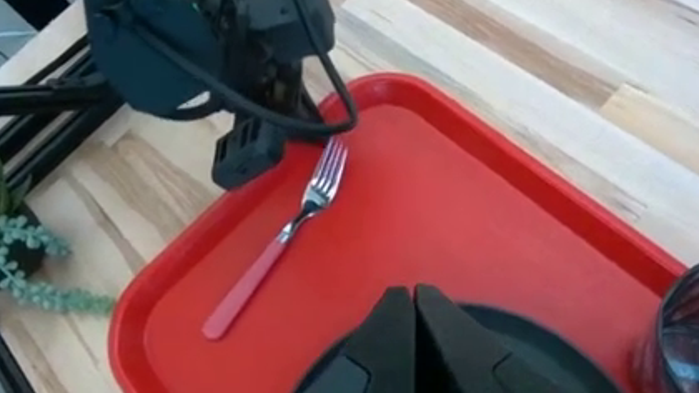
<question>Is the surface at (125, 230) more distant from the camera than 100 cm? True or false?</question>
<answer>false</answer>
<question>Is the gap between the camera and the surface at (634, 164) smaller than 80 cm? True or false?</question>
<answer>true</answer>
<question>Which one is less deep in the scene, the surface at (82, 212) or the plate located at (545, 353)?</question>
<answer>the plate located at (545, 353)</answer>
